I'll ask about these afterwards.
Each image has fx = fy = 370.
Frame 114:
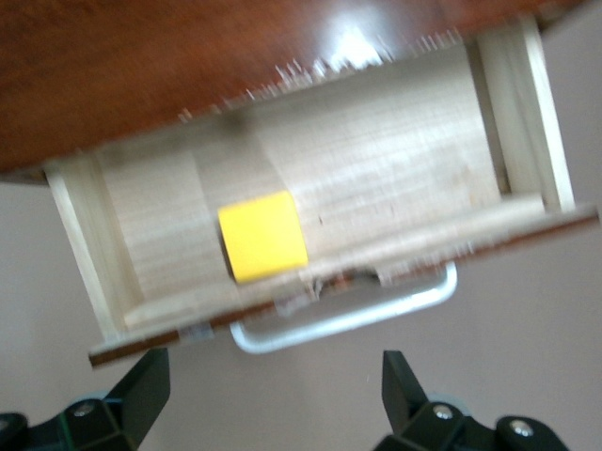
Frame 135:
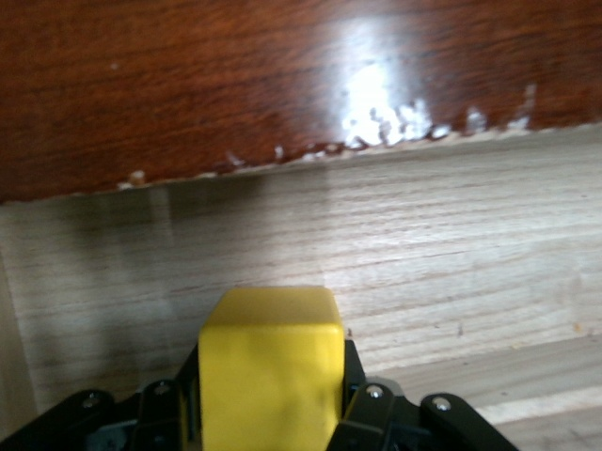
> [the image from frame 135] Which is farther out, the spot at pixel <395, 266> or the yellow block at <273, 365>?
spot at pixel <395, 266>
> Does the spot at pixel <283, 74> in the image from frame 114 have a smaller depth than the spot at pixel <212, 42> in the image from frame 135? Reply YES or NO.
NO
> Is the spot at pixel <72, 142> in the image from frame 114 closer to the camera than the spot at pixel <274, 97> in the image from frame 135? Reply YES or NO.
NO
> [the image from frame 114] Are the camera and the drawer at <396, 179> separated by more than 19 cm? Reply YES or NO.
YES
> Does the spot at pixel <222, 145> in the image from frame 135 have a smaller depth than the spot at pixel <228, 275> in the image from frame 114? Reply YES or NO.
YES
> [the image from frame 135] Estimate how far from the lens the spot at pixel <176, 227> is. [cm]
16
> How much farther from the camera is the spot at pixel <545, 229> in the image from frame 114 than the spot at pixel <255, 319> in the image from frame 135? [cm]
10
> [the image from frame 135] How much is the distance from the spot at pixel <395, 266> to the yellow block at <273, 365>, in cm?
8
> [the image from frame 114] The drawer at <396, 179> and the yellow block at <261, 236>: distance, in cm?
11
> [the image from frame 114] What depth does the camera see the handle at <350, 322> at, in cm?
27
